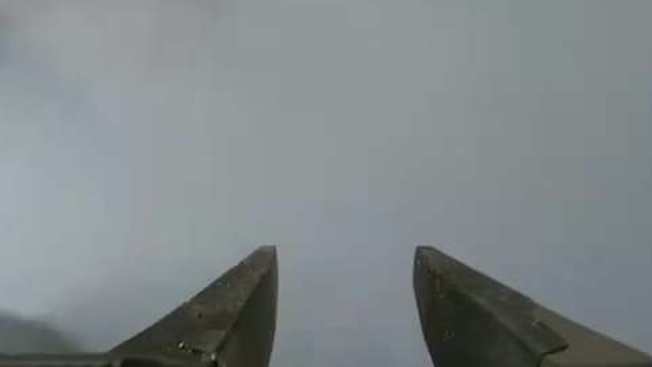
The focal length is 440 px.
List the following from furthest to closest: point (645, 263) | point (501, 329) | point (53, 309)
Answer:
point (53, 309) → point (645, 263) → point (501, 329)

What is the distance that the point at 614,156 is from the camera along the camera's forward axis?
10.55 inches

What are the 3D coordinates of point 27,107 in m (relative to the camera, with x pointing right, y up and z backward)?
(-0.250, 0.064, -0.355)

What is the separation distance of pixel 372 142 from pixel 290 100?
0.226 ft

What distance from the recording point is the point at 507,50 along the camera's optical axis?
30.3 centimetres

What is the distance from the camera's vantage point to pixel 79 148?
1.089ft

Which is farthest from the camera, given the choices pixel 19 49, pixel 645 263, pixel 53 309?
pixel 19 49

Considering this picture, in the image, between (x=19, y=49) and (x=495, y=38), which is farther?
(x=19, y=49)

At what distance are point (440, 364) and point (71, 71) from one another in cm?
38.6

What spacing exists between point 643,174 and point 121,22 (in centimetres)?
40.2

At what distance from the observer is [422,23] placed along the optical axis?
1.055ft

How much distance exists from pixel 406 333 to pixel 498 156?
0.403 feet

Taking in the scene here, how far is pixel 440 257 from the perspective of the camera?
0.320 feet

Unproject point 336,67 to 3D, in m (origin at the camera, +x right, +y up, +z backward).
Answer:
(0.007, 0.085, -0.321)

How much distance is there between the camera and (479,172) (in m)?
0.277

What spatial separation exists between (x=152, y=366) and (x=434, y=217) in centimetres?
24.6

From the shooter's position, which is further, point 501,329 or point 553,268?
point 553,268

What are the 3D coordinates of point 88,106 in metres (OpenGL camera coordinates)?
(-0.192, 0.062, -0.345)

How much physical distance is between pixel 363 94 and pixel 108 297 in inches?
8.73

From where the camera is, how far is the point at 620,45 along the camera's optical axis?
0.958 ft

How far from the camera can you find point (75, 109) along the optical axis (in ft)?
1.136

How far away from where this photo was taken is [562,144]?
27.5 cm
